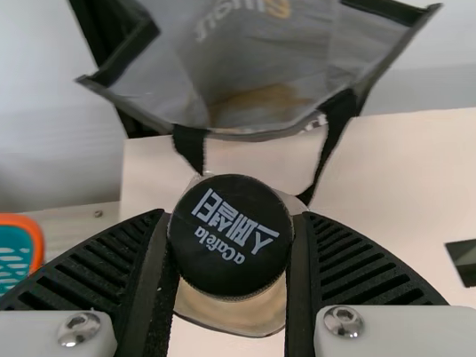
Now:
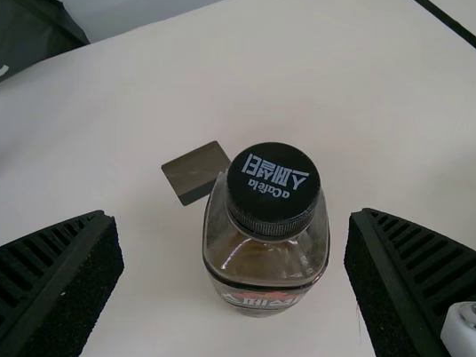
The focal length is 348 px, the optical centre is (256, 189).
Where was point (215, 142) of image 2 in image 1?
out of view
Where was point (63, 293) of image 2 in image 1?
on the gripper
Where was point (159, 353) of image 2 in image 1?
out of view
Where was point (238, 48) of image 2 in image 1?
out of view
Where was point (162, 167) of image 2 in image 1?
[446, 245]
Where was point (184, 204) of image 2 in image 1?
[463, 286]
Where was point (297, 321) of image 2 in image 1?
out of view
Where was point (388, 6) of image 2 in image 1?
out of view
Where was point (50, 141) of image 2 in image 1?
[351, 191]
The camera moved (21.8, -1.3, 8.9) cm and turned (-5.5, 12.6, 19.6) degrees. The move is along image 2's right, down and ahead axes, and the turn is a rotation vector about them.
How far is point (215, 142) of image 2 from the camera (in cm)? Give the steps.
Same point in image 1: out of view, so can't triangulate
Depth ≈ 35.5 cm
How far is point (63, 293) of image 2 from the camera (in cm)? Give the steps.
Same point in image 1: it moves with the camera, so can't triangulate
Depth ≈ 8.1 cm
